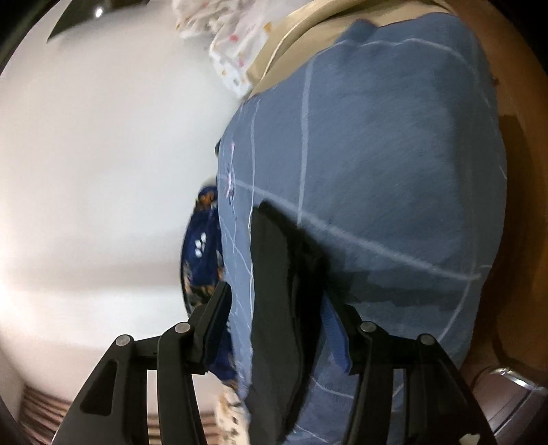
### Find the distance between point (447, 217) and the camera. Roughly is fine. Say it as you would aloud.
six centimetres

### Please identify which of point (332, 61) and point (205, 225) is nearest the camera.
point (332, 61)

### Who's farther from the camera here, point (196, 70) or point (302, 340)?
point (196, 70)

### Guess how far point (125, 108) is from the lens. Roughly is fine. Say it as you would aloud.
fifty-three centimetres

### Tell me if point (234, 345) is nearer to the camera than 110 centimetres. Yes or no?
yes

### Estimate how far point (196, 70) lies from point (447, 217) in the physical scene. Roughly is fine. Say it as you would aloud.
eighty-seven centimetres

